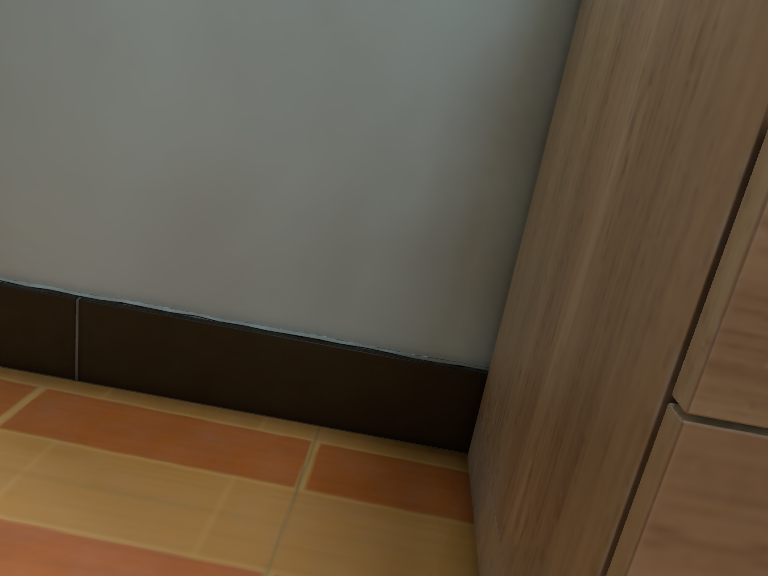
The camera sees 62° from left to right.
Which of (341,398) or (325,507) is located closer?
(325,507)

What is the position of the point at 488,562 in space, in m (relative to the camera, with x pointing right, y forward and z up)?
(0.097, 0.590, -0.255)

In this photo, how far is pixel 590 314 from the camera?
1.405 feet

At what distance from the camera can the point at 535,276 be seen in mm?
613

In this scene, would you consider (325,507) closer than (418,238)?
Yes

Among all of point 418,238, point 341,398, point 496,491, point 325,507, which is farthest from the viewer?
point 341,398

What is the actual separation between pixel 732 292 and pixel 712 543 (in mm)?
126

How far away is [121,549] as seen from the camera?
573mm

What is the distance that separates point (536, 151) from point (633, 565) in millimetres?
484

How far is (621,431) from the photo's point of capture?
0.341 metres

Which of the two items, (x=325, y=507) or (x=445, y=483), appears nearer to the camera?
(x=325, y=507)

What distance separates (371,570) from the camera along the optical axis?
1.970 feet

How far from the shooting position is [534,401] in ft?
1.744

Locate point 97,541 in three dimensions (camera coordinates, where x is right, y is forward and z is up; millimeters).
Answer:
(-260, 577, -230)

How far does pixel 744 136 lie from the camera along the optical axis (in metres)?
0.270

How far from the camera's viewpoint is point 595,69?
20.93 inches

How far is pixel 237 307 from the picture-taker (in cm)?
78.0

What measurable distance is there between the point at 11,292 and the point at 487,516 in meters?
0.623

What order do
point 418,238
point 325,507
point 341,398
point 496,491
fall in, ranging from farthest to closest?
point 341,398 → point 418,238 → point 325,507 → point 496,491

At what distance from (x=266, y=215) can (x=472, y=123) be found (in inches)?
10.10

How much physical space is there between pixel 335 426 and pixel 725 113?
0.621 meters

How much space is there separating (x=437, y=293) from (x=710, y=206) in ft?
1.569

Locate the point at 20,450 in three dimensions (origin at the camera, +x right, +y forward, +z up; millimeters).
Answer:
(-387, 676, -173)
